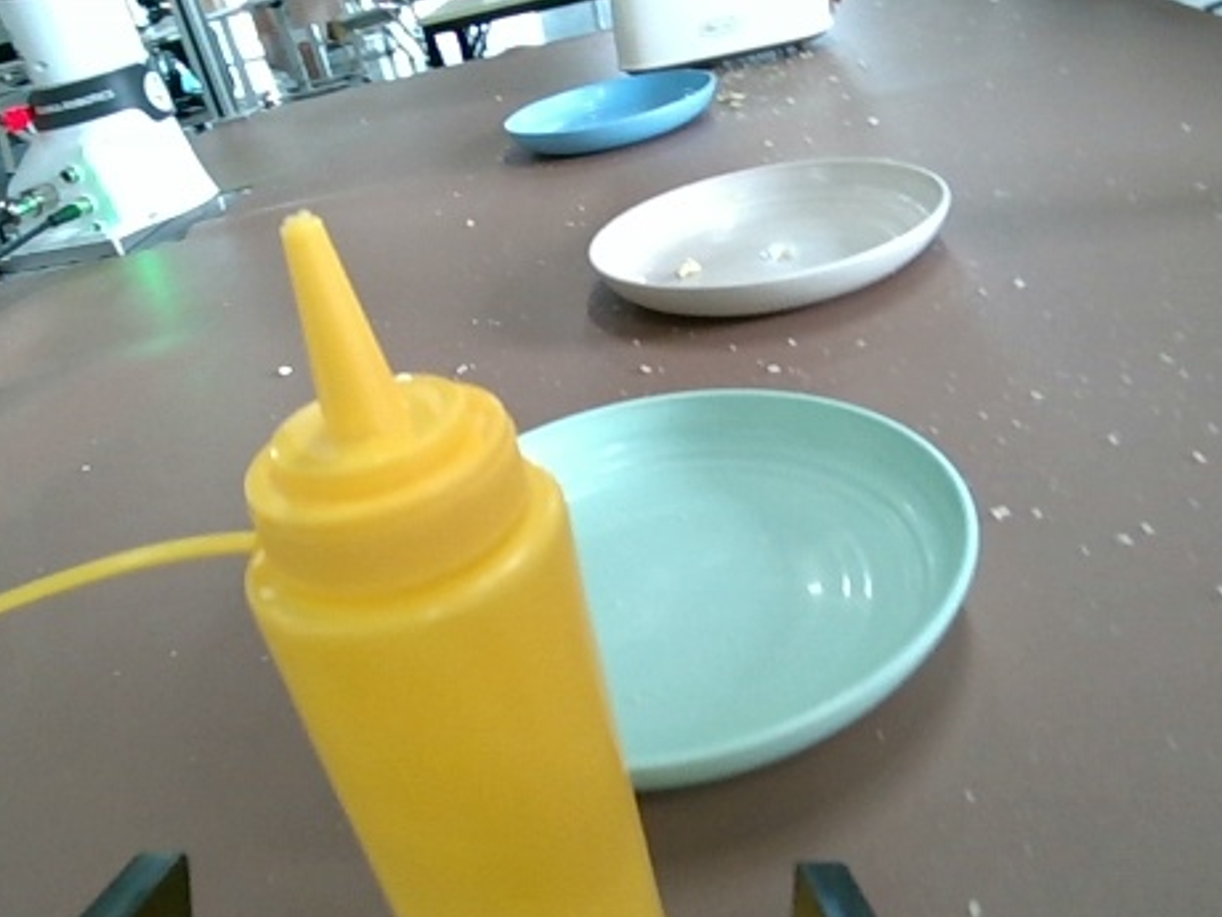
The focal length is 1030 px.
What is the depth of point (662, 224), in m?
0.61
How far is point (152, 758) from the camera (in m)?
0.33
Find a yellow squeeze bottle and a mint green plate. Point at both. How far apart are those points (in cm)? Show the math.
Yellow squeeze bottle: at (413, 586), depth ≈ 12.8 cm
Mint green plate: at (779, 543), depth ≈ 34.9 cm
Difference in the image plane ≈ 9.1 cm
Depth difference = 34.9 - 12.8 = 22.1 cm
Straight-line distance = √(difference in the image plane² + depth difference²) = √(9.1² + 22.1²) = 23.9 cm
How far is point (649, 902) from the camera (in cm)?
18.4
